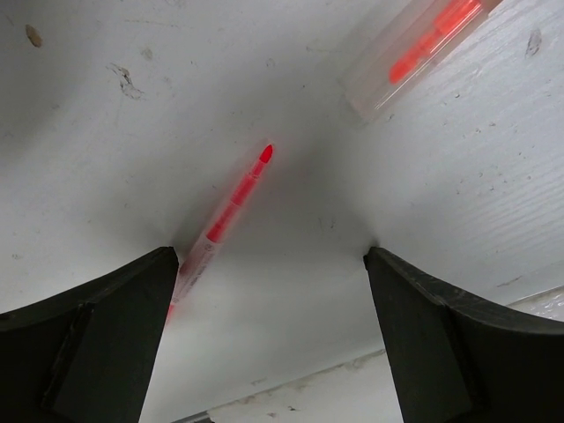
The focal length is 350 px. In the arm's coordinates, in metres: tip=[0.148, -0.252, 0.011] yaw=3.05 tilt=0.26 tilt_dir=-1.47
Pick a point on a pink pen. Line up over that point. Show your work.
Pink pen: pixel (208, 244)
Where the gripper would land: (271, 253)
Gap right in the picture ~ -0.027 m
Gap up in the picture ~ 0.005 m
Picture right, in the arm's axes = (cos(yaw), sin(yaw)) = (cos(3.05), sin(3.05)) = (-0.996, 0.091)
Picture up, in the arm's axes = (-sin(yaw), cos(yaw)) = (-0.091, -0.996)
Move = gap right * picture right + gap up * picture up = -0.027 * (-0.996, 0.091) + 0.005 * (-0.091, -0.996) = (0.026, -0.007) m
Target = tip + move = (0.148, -0.252) + (0.026, -0.007) = (0.174, -0.259) m
Distance to move = sqrt(0.026**2 + (-0.007)**2) = 0.027 m
Lined up to begin with (within 0.02 m)? 0.027 >= 0.02, so no
